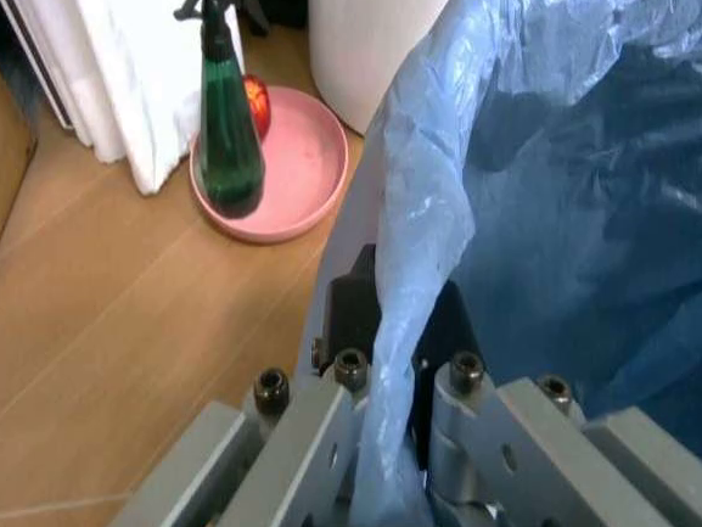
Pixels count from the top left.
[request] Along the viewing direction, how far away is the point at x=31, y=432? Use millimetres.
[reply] 383 millimetres
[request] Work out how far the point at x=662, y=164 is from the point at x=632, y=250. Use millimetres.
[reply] 37 millimetres
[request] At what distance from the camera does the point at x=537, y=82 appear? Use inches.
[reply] 5.8 inches
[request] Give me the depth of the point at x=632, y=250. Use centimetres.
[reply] 20.1 centimetres
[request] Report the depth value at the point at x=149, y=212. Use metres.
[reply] 0.506 metres
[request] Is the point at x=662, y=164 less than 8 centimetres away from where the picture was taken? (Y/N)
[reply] N
